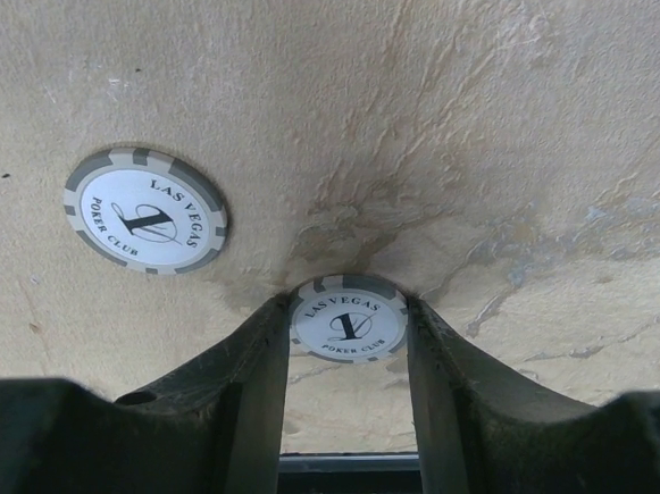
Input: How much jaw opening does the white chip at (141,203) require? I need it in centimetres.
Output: 3.9
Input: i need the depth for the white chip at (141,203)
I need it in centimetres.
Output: 12.2
